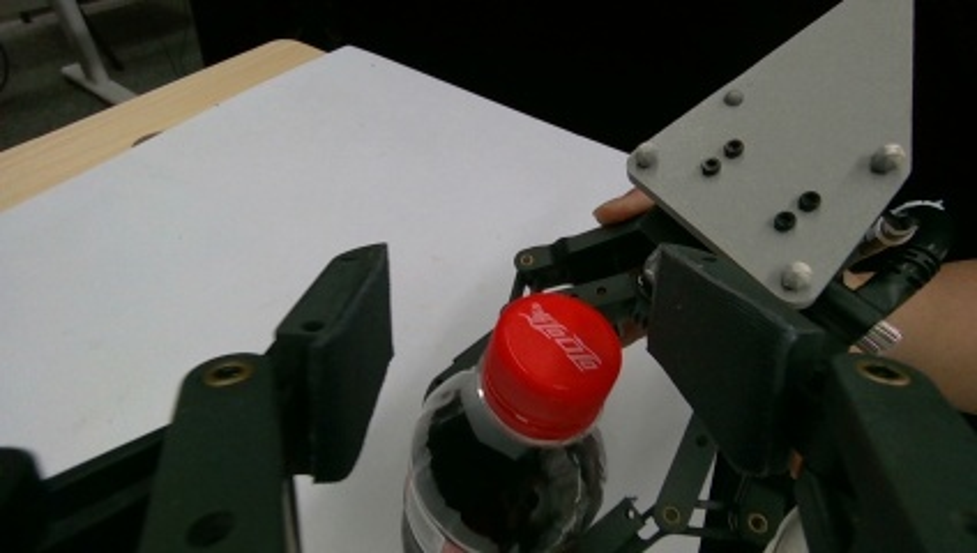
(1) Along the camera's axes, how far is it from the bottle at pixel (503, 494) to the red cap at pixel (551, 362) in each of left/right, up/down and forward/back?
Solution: Right 0.010 metres; up 0.039 metres; back 0.022 metres
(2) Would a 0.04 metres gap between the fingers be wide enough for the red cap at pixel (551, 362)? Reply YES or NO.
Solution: YES
